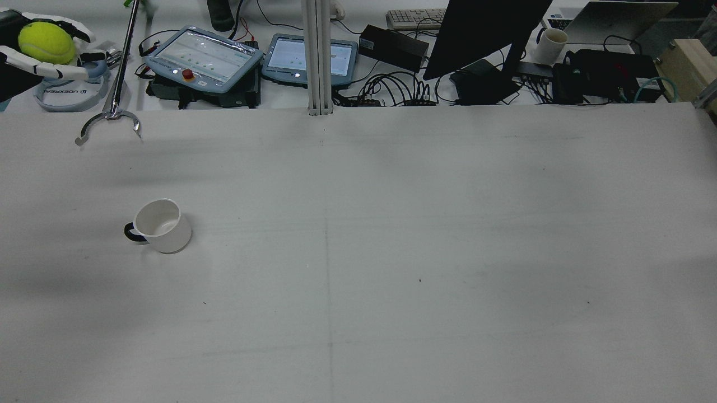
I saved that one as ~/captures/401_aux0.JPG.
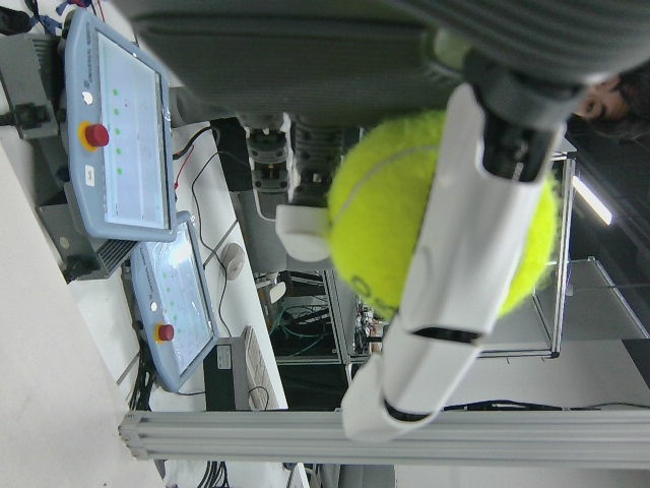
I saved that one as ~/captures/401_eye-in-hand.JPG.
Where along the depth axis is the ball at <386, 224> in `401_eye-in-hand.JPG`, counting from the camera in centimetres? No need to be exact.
11 centimetres
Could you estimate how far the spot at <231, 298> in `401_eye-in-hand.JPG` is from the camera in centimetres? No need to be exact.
121 centimetres
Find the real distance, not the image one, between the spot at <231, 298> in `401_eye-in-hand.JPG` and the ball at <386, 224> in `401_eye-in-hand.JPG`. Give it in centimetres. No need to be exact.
114 centimetres
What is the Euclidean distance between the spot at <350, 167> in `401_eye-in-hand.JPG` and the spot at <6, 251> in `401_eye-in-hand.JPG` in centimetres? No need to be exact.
49 centimetres
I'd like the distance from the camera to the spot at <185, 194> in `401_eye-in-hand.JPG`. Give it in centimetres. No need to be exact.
102 centimetres
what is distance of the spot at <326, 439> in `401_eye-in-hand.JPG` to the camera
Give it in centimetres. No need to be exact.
55 centimetres
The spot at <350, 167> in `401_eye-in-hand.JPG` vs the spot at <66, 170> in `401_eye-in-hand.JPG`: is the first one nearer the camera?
Yes
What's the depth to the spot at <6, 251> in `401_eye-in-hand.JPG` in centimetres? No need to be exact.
47 centimetres
